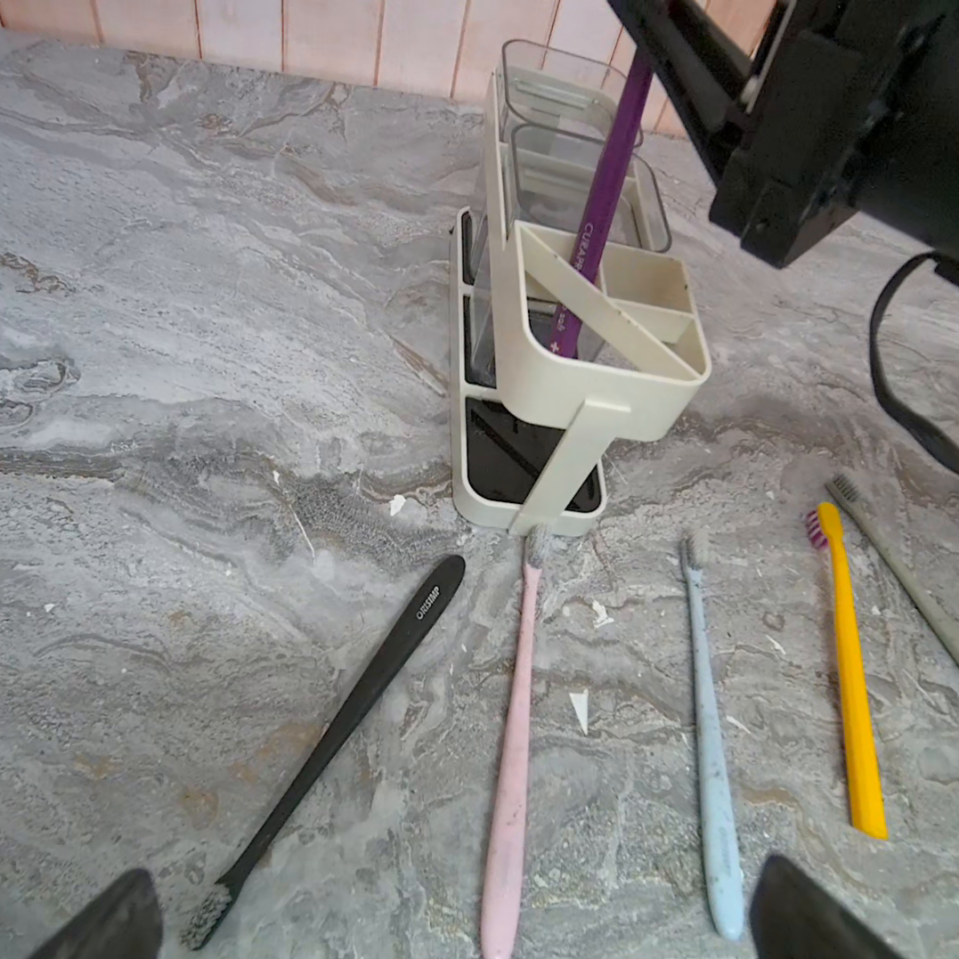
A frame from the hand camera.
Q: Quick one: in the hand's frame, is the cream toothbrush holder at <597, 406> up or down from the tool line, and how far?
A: It's 1 inch up in the gripper's frame.
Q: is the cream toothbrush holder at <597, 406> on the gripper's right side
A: Yes.
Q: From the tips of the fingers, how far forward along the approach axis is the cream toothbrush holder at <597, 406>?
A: 7 inches or so.
